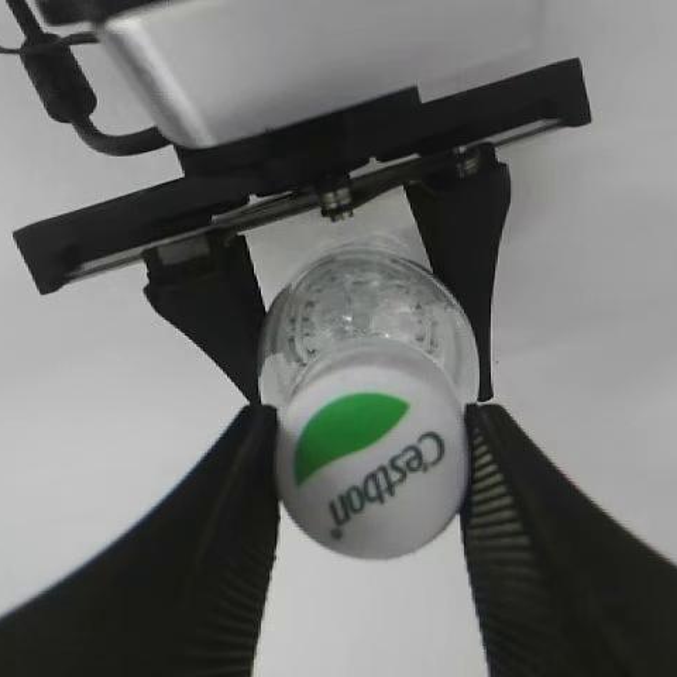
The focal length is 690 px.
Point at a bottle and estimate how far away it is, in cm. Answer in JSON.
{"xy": [371, 367], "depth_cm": 10.2}
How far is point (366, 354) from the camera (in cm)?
10.6
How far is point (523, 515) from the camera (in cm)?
8.4
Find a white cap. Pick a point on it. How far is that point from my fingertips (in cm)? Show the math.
Where the fingertips would meet: pixel (373, 458), depth ~ 12.1 cm
White cap: pixel (371, 447), depth ~ 10.1 cm
Ahead = object depth - fingertip depth = 10.1 - 12.1 = -2.0 cm
Right of the fingertips ~ 0.0 cm
Down from the fingertips ~ -0.6 cm
Straight-line distance = sqrt(ahead**2 + right**2 + down**2) = sqrt((-2.0)**2 + 0.0**2 + (-0.6)**2) = 2.1 cm
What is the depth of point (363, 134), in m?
0.164
